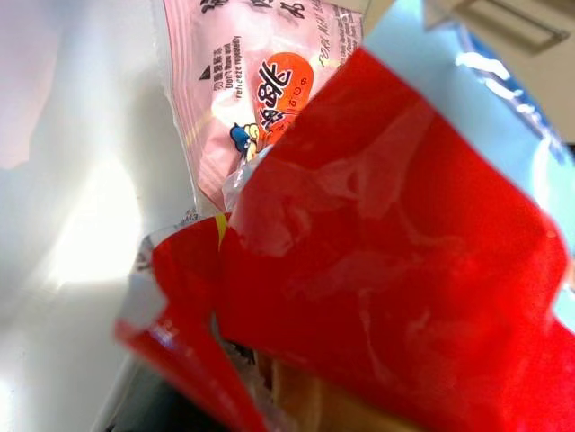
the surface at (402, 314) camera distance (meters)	0.06
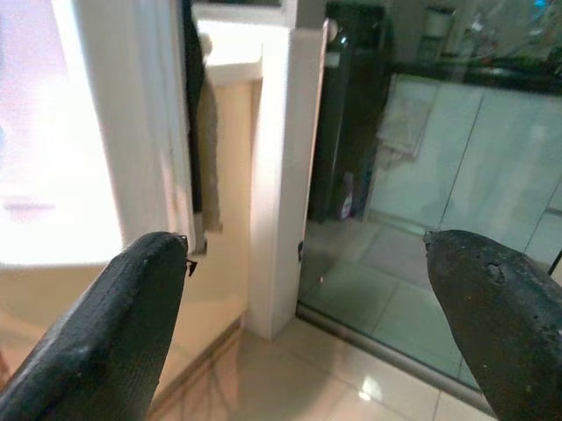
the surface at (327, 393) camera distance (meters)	0.88
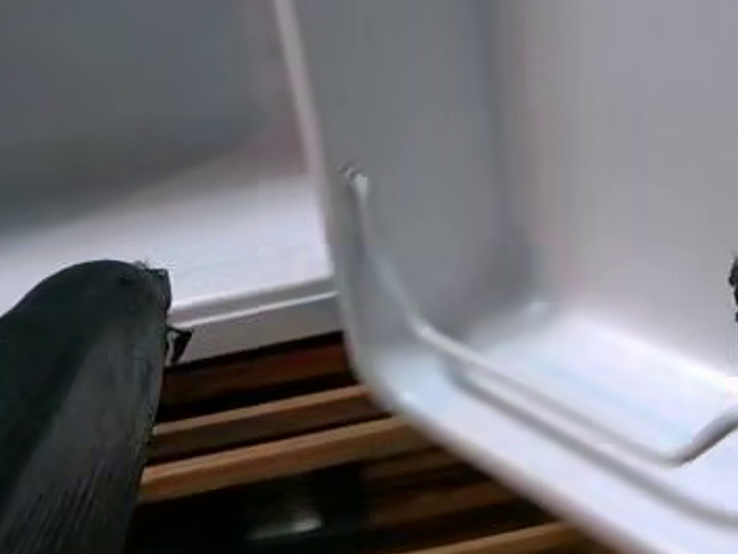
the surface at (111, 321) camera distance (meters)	0.08
